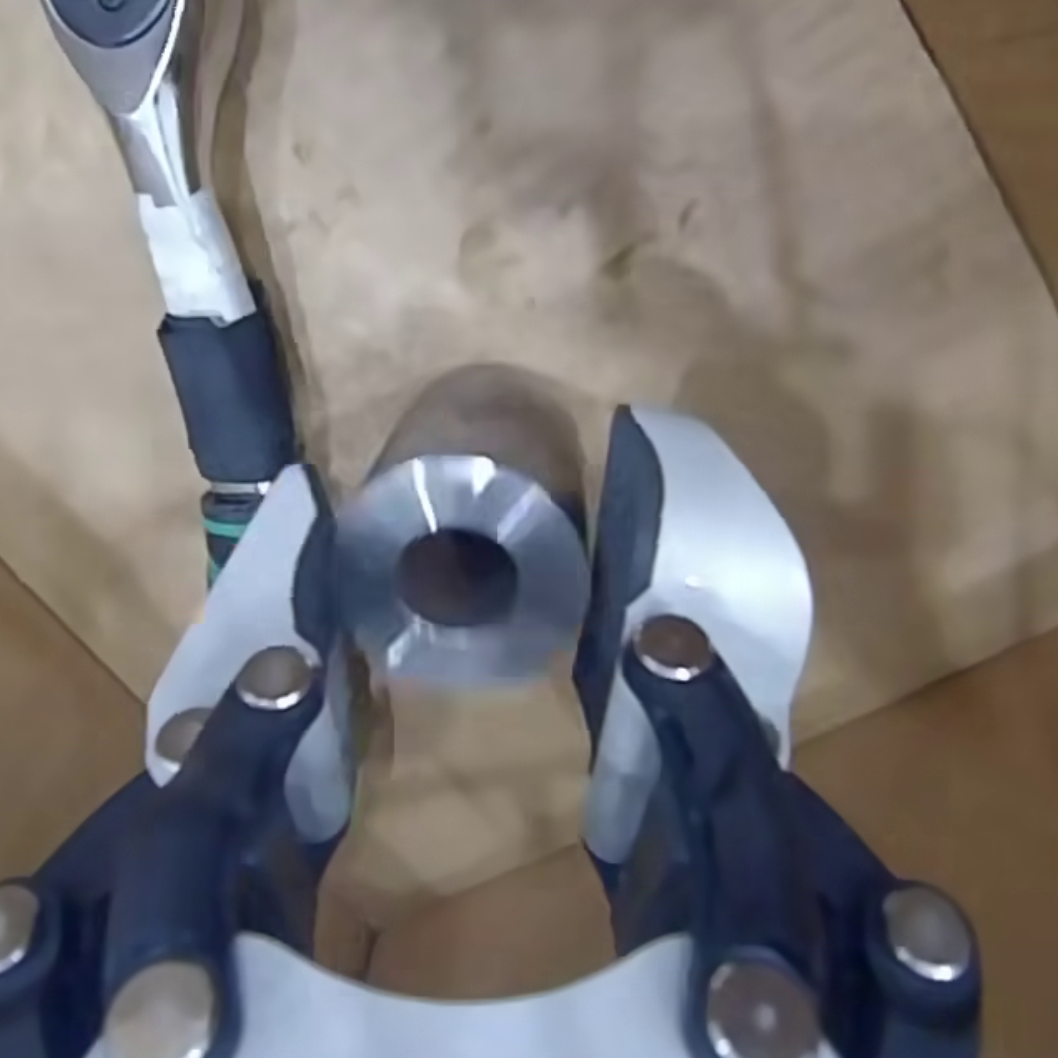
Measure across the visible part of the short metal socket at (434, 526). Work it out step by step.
Actual size ≈ 3.3 cm
Edge pixels: (338, 526), (583, 526)
Size in pixels = 583 − 338 = 245 px
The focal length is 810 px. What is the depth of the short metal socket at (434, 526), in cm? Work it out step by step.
Depth = focal length × actual size ÷ size in pixels = 810 × 3.3 ÷ 245 = 10.9 cm
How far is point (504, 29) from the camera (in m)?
0.14
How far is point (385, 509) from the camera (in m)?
0.11
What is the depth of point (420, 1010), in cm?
6.0
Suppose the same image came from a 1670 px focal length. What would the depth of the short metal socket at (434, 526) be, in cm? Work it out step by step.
Depth = focal length × actual size ÷ size in pixels = 1670 × 3.3 ÷ 245 = 22.5 cm
